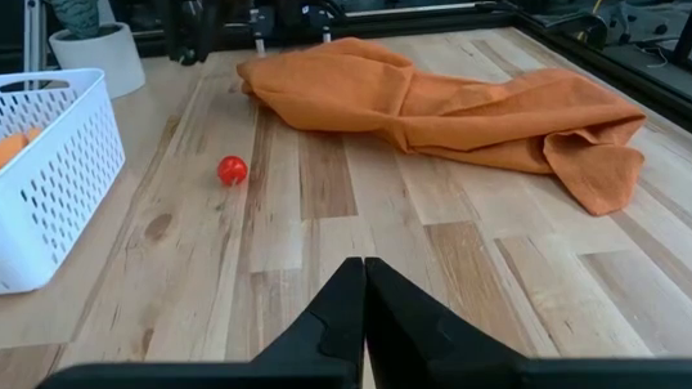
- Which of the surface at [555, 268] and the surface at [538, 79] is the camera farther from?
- The surface at [538, 79]
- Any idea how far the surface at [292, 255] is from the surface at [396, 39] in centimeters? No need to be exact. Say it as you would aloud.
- Fifty-one centimetres
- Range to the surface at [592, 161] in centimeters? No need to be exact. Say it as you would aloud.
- Thirty-six centimetres
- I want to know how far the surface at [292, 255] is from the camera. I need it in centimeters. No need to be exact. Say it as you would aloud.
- Twenty-nine centimetres
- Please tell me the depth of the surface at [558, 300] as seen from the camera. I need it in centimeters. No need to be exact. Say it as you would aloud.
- Twenty-five centimetres
